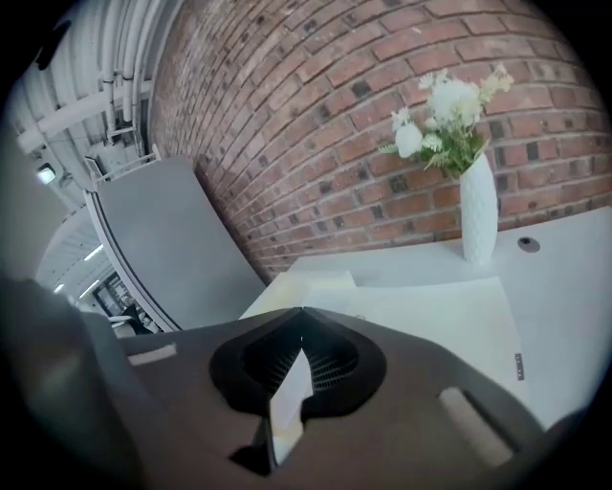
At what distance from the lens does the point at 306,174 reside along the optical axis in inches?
16.36

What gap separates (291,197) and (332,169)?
18.0 cm

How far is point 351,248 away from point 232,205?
0.63m

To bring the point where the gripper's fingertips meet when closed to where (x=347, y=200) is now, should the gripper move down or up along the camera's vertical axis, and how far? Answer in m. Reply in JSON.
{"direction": "up", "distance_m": 0.168}

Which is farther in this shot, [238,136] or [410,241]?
[238,136]

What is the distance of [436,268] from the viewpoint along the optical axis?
0.827ft

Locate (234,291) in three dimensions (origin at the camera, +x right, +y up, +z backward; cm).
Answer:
(-38.8, -28.2, -72.9)

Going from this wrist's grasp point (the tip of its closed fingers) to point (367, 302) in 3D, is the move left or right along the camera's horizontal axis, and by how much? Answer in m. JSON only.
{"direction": "right", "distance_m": 0.140}

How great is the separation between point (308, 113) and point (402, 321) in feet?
1.68

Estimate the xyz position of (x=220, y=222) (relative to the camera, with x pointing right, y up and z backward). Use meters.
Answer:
(-0.463, 0.099, -0.724)

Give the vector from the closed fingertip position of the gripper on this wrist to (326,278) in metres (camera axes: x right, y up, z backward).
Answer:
(0.062, -0.042, -0.251)

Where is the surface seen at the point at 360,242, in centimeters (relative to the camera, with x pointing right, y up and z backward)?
(17.8, -0.7, -45.0)

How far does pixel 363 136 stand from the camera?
283 mm

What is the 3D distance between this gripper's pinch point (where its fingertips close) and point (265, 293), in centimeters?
32.9

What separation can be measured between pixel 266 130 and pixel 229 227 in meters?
0.66

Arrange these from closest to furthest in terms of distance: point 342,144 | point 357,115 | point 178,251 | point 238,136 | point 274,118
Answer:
point 357,115 → point 342,144 → point 274,118 → point 238,136 → point 178,251

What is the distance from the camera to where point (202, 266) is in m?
0.62

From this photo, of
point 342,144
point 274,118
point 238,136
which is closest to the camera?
point 342,144

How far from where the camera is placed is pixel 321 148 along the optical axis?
1.147ft

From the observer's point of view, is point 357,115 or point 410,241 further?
point 410,241

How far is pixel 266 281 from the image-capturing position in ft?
3.33

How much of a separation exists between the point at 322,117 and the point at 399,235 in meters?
0.38

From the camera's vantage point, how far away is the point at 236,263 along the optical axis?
764mm

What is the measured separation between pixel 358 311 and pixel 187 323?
740 millimetres

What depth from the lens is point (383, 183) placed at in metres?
0.32

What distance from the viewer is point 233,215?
30.02 inches

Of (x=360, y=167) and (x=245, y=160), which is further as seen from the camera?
(x=245, y=160)
